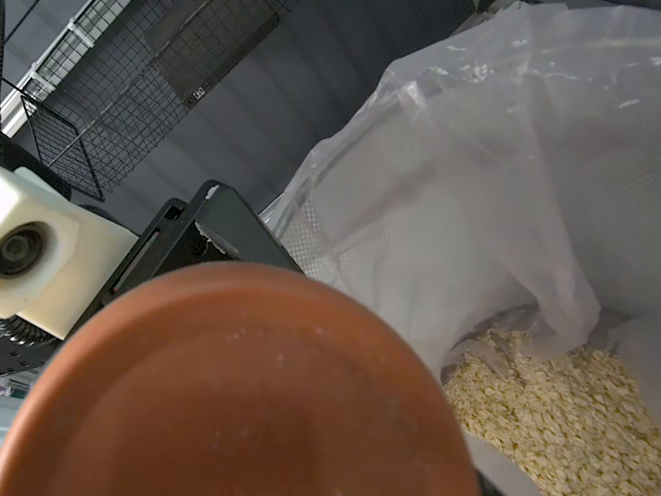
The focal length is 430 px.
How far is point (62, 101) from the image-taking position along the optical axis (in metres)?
0.504

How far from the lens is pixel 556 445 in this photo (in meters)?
0.393

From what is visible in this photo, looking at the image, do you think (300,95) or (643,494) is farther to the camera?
(300,95)

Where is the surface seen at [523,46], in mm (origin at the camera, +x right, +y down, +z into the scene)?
(85, -86, 215)

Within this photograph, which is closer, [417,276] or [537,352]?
[417,276]

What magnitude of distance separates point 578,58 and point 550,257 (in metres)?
0.130

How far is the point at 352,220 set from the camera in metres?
0.299

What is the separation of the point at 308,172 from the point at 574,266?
18.4cm

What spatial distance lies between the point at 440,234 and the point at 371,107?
0.109 meters

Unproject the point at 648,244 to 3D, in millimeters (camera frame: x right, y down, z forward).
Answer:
(171, -3, 281)

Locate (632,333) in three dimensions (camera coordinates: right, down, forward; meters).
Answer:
(0.221, 0.059, 0.384)

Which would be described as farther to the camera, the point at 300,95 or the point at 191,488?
the point at 300,95

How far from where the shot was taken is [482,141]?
248 mm

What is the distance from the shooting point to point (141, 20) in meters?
0.501

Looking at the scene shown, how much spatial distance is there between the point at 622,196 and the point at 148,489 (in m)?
0.269

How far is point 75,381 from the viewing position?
0.062 m

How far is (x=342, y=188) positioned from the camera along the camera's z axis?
28.3 cm

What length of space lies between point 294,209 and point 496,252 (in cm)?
13.8

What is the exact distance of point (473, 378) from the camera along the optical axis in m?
0.453

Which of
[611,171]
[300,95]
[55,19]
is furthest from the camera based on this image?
[300,95]

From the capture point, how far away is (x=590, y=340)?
415mm

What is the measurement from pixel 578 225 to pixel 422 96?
0.123 meters

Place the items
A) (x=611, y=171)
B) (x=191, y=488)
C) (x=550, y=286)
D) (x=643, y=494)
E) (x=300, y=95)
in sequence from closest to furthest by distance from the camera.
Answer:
1. (x=191, y=488)
2. (x=611, y=171)
3. (x=550, y=286)
4. (x=643, y=494)
5. (x=300, y=95)
